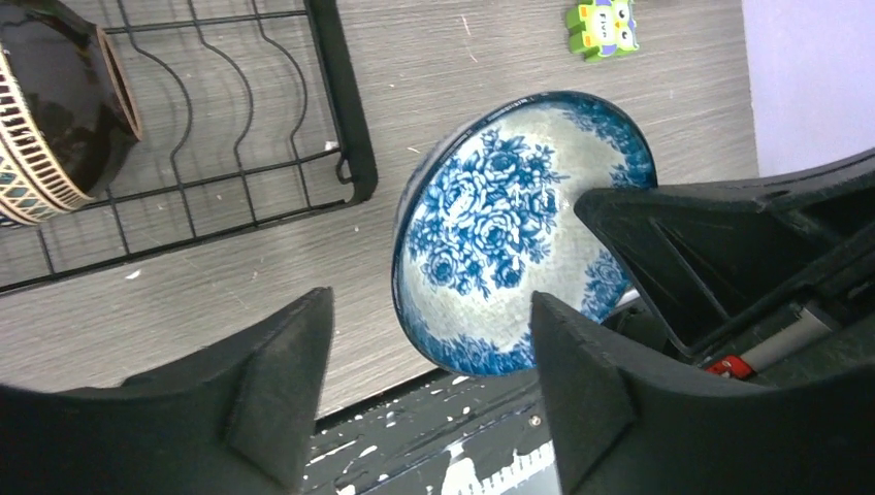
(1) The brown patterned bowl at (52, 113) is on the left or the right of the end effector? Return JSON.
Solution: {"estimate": "left"}
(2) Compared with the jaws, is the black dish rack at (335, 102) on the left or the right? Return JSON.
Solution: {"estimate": "left"}
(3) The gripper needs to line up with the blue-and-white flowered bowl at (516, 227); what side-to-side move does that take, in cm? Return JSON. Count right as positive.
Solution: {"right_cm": 4.1}
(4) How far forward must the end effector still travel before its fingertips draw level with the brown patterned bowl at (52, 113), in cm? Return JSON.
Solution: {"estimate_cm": 6.8}
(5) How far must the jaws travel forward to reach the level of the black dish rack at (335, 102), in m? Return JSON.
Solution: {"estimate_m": 0.178}
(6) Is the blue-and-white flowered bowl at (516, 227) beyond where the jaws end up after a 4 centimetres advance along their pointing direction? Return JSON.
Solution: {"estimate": true}
